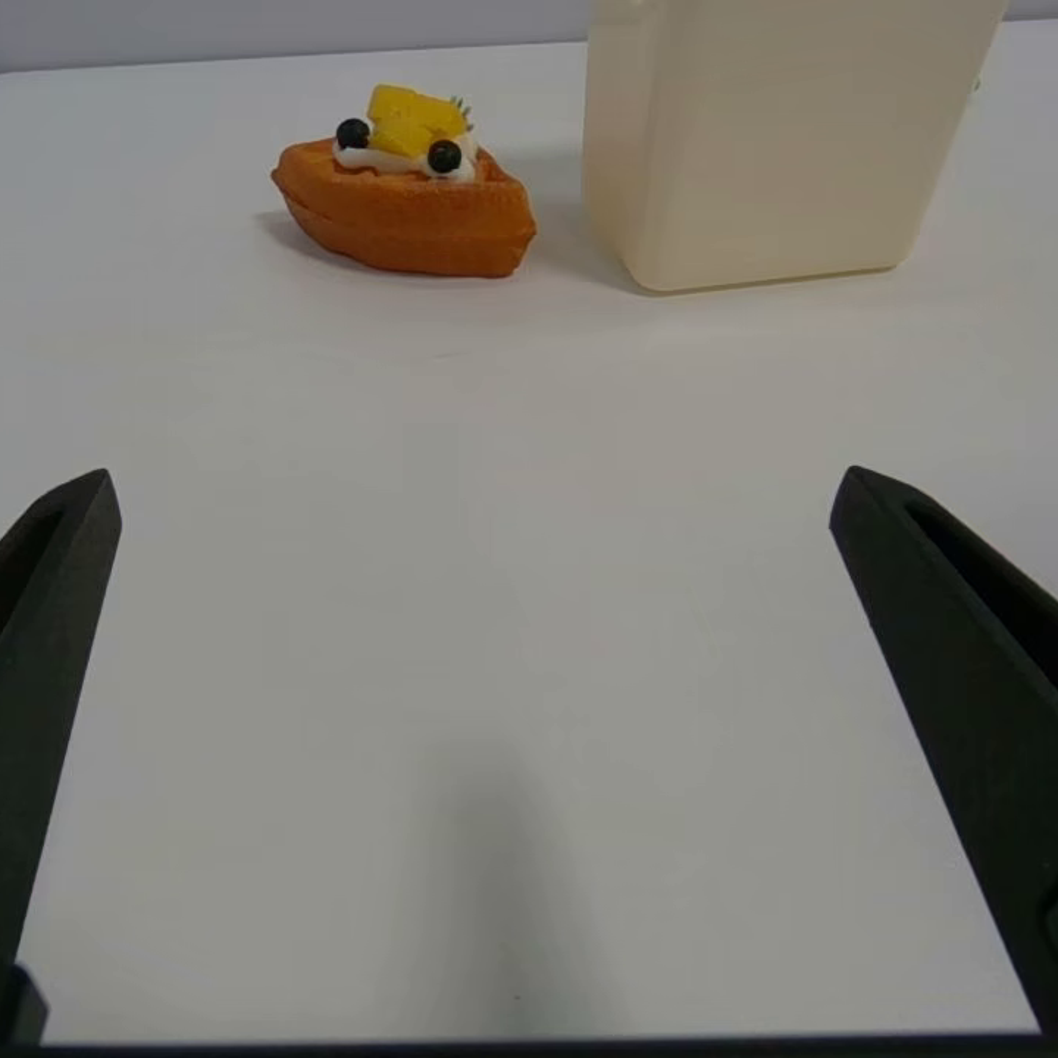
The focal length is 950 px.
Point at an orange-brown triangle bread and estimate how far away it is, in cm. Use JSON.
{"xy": [406, 222], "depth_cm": 35.7}
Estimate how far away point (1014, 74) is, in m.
0.517
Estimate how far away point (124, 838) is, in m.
0.201
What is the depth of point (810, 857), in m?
0.191
